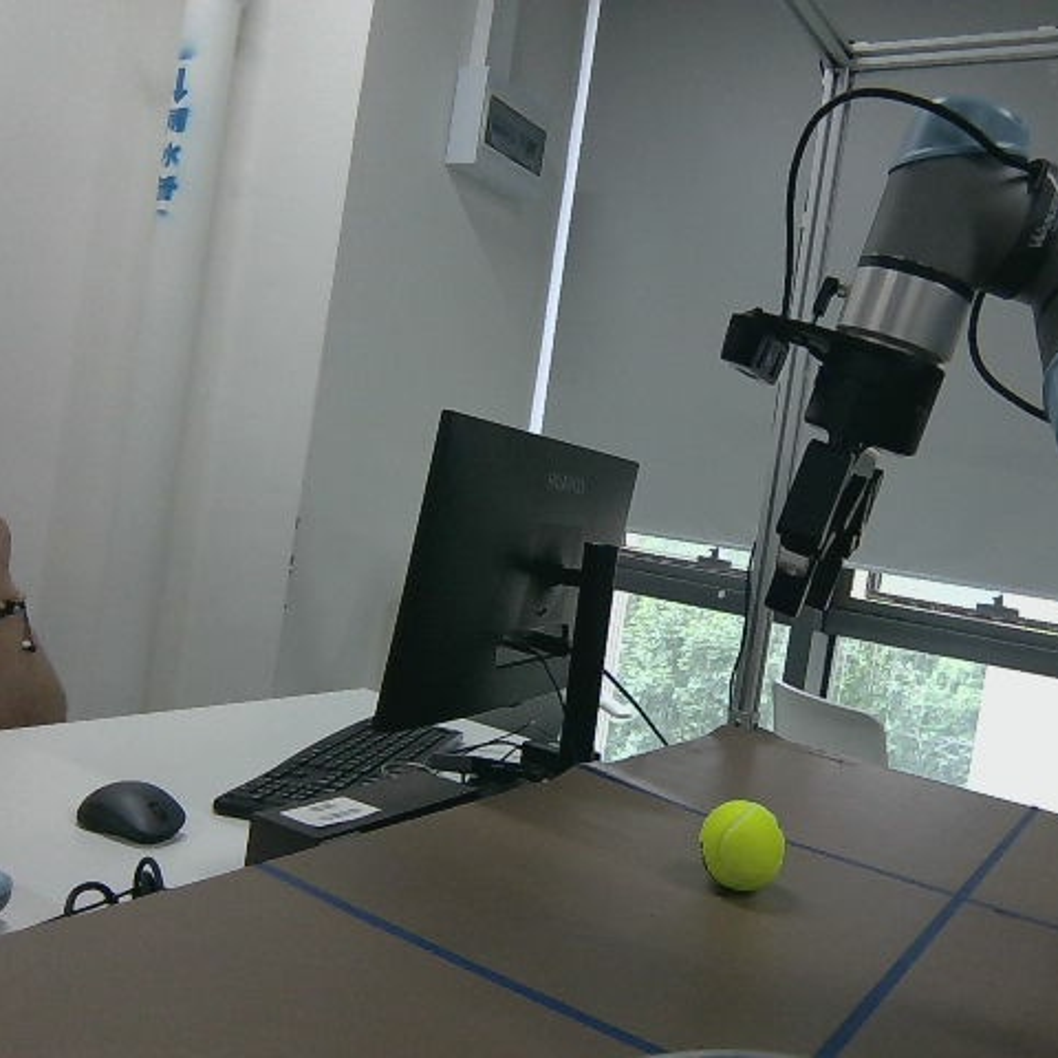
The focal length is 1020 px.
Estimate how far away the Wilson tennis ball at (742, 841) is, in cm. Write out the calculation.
Physical span ≈ 6.7 cm
Edges: (742, 801), (742, 891)
Apparent span = 891 − 801 = 90 px
Depth = focal length × physical span ÷ apparent span = 1020 × 6.7 ÷ 90 = 75.9 cm
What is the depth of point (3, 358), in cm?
211.9
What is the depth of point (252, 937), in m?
0.606
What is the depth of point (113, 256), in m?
2.230
